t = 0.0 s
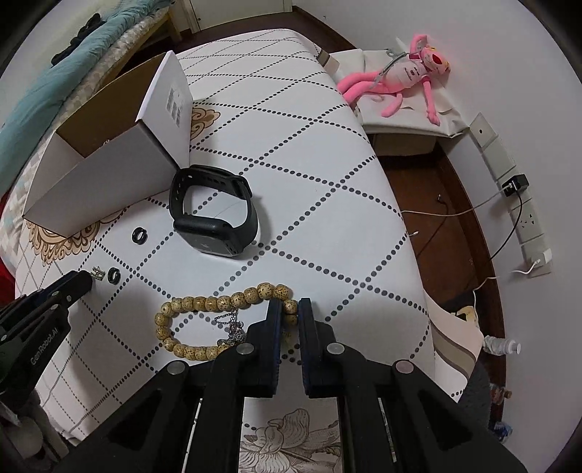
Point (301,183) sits 150 mm from the camera.
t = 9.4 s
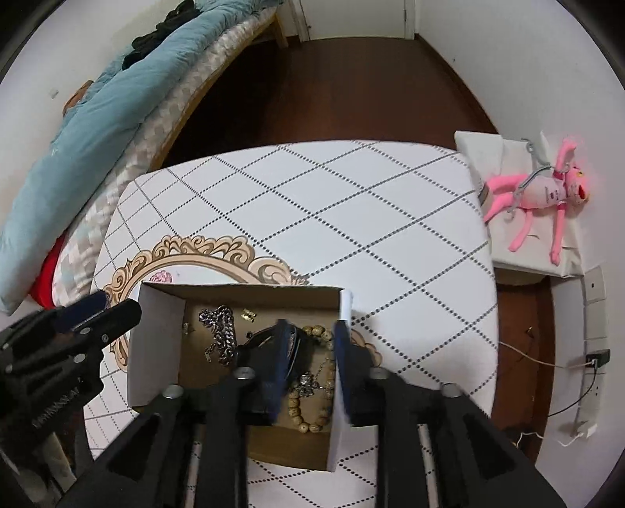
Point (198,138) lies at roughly 1024 mm from the camera.
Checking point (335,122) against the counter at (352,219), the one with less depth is the counter at (352,219).
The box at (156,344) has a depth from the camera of 186 mm.
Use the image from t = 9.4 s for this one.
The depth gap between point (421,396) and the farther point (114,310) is 37 mm.
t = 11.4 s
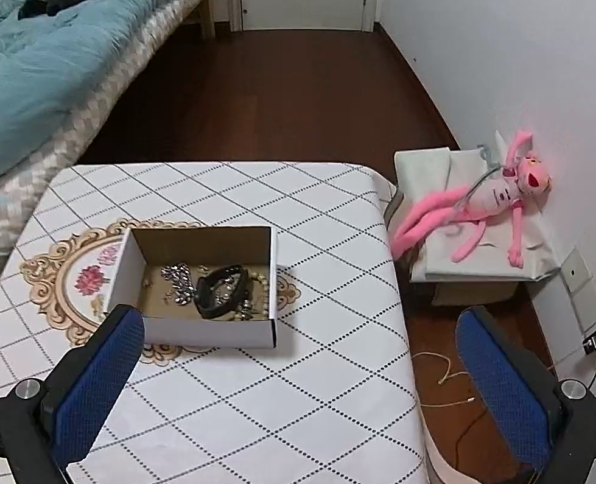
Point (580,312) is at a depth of 633 mm.
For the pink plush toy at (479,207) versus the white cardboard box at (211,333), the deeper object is the pink plush toy.
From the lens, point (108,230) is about 505 mm away.
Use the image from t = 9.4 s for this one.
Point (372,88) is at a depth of 950 mm.
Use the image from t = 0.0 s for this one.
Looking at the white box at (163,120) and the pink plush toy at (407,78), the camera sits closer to the white box.
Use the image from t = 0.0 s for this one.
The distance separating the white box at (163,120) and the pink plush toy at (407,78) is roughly 670 mm.
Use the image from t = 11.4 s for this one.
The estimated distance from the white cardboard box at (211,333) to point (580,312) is 744 mm.
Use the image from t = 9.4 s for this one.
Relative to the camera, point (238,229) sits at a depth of 255 mm.
